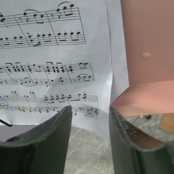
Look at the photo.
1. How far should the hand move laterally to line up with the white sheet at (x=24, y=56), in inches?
Estimate: 2.0 inches to the left.
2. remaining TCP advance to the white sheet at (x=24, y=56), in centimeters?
1.9 centimeters forward.
